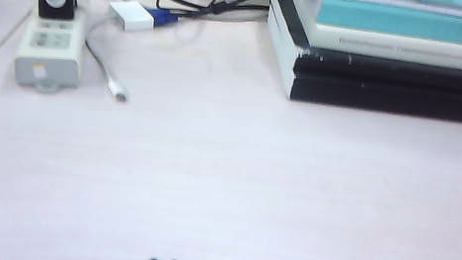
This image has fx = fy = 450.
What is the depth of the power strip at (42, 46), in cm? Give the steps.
True size ~ 5.7 cm
Edges: (20, 44), (82, 52)
Size in pixels = sqrt((82 - 20)**2 + (52 - 44)**2) = 63 px
Depth = focal length * true size / size in pixels = 450 * 5.7 / 63 = 40.7 cm
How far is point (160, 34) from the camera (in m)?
0.568
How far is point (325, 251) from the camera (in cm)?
30.9
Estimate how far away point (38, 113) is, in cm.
39.4
